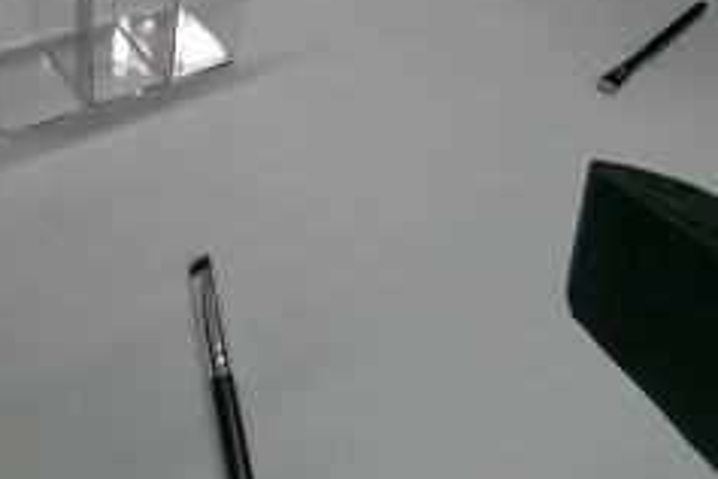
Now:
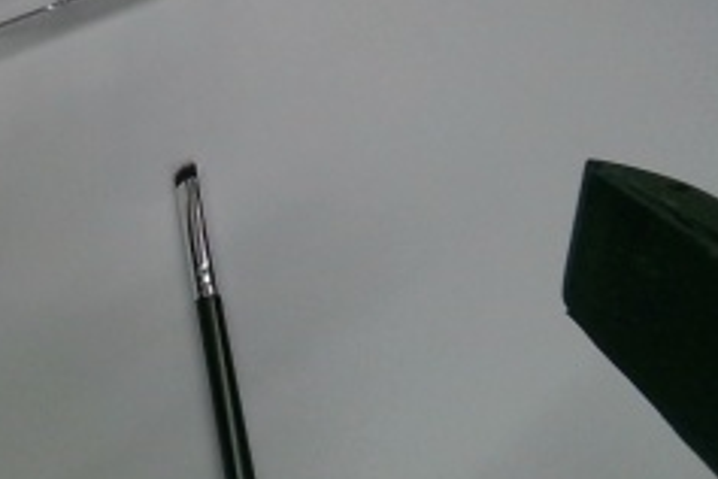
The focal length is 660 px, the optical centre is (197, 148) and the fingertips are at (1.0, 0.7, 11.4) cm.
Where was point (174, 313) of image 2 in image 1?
[189, 391]
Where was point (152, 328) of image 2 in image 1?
[168, 404]
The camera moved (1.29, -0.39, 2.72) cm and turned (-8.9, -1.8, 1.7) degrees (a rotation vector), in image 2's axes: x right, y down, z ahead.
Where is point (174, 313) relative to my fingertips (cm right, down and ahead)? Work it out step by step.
Match in image 1: (189, 391)
Lens distortion: small
Without the rotation = (189, 391) rotated by (8.9, 1.8, -1.7) degrees = (215, 280)
Parallax in x = 215 − 174 = 41 px
Pixels from centre = 215 − 197 = 18 px
Depth = (focal length × move right − pixels from centre × move ahead) ÷ parallax = (660 × 1.29 − 18 × 2.72) ÷ 41 = (851.4 − 48.96) ÷ 41 = 802.44 ÷ 41 = 19.6 cm
Right of the camera = (x − centre x) × depth ÷ focal length = (174 − 197) × 19.6 ÷ 660 = -0.7 cm
Down from the camera = (y − centre y) × depth ÷ focal length = (313 − 148) × 19.6 ÷ 660 = 4.9 cm
Offset = (right, down, depth) − fingertips = (-0.7, 4.9, 19.6) − (1.0, 0.7, 11.4) = (-1.7, 4.2, 8.2) cm
Between the fingers? no
